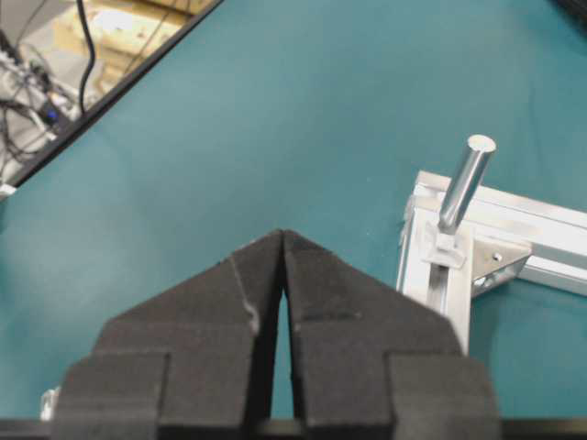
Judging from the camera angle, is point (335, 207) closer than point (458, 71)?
Yes

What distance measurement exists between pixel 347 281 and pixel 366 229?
8.29 inches

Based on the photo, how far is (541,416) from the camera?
0.822 ft

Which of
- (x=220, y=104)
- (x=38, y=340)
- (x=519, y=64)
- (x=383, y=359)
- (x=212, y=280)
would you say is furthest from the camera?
(x=519, y=64)

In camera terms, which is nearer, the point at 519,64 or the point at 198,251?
the point at 198,251

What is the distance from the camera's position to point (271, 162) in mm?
334

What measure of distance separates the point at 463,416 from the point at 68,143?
30.4 centimetres

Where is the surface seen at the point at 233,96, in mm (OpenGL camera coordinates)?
(-35, 82, -369)

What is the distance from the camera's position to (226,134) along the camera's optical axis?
1.132 ft

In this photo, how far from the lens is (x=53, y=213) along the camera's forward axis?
0.290 meters

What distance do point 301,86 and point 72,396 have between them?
13.26 inches

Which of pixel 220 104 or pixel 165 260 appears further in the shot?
pixel 220 104

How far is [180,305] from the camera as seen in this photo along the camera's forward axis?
88mm

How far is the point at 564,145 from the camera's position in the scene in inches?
14.93

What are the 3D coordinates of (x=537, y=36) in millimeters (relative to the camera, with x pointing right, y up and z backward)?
(195, 152, -469)

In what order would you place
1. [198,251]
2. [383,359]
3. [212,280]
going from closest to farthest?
[383,359], [212,280], [198,251]

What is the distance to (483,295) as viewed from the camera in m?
0.290

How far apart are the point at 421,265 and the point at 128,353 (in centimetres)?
20.1

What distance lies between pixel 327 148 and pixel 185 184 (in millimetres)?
88

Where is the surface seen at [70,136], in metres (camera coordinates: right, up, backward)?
(-0.121, 0.051, -0.329)

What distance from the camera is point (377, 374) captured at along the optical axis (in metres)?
0.073

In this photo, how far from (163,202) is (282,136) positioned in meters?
0.086

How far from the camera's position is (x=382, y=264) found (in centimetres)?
29.4
